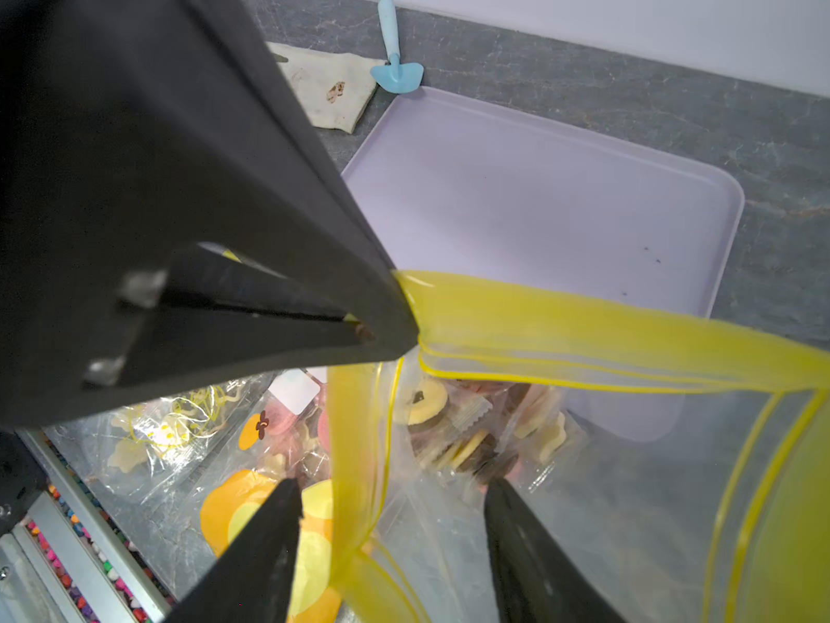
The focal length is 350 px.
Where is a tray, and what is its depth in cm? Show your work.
Position in the image: (535, 215)
Opposite edges: (350, 161), (725, 259)
Apparent span = √((725 - 350)² + (259 - 161)²) = 388 px
Real span ≈ 39.1 cm
Depth = focal length · real span / apparent span = 350 · 39.1 / 388 = 35.3 cm
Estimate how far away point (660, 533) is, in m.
0.253
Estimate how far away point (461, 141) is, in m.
0.416
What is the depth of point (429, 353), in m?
0.095
